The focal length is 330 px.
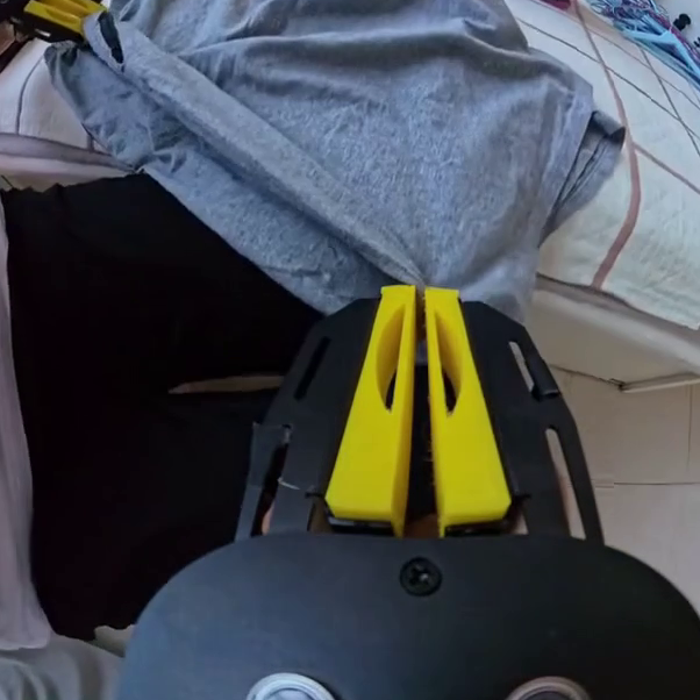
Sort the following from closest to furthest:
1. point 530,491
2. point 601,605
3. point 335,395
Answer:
point 601,605, point 530,491, point 335,395

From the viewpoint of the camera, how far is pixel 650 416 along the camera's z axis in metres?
0.739

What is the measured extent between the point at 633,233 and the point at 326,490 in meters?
0.324

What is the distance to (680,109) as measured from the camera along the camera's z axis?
0.858 feet

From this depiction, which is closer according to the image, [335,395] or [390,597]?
[390,597]

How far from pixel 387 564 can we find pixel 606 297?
13.26 inches

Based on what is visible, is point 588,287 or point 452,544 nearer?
point 452,544

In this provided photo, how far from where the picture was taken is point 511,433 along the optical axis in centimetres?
6.8

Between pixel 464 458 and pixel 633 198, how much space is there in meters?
0.309

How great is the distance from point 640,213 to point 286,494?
1.117 feet

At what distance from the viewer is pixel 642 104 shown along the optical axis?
234 mm

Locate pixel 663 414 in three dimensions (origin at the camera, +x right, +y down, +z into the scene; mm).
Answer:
(1017, 239, 740)

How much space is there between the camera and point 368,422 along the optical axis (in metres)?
0.077

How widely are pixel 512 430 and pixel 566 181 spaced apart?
245 millimetres

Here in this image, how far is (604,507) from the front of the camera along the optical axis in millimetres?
681

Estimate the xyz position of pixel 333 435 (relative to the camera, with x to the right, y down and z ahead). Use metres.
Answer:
(-0.004, 0.020, 0.076)

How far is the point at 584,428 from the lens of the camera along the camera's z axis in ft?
2.402

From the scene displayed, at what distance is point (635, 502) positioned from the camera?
68.4 cm

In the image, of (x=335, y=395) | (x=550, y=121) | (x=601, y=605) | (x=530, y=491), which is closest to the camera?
(x=601, y=605)

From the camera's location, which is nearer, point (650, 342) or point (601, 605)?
point (601, 605)

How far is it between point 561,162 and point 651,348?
0.939ft

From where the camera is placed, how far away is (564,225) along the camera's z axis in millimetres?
223

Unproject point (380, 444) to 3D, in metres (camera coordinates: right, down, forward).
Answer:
(0.006, 0.021, 0.072)
